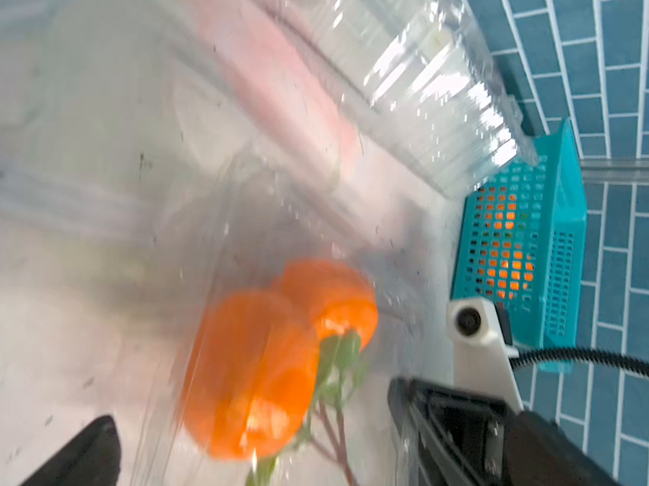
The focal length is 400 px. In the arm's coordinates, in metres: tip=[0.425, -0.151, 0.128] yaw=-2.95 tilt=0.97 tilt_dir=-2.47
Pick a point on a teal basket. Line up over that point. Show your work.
Teal basket: pixel (527, 213)
Where the gripper would land: (98, 308)
Gap right in the picture ~ 0.423 m
Gap up in the picture ~ -0.002 m
Picture right, in the arm's axes = (cos(yaw), sin(yaw)) = (cos(-2.95), sin(-2.95)) = (-0.982, -0.190)
Picture up, in the arm's axes = (-sin(yaw), cos(yaw)) = (0.190, -0.982)
Move = gap right * picture right + gap up * picture up = 0.423 * (-0.982, -0.190) + (-0.002) * (0.190, -0.982) = (-0.416, -0.078) m
New position = tip + move = (0.425, -0.151) + (-0.416, -0.078) = (0.009, -0.229) m
Distance to move = sqrt((-0.416)**2 + (-0.078)**2) = 0.423 m
Lined up before the move (within 0.02 m)? 0.423 >= 0.02, so no
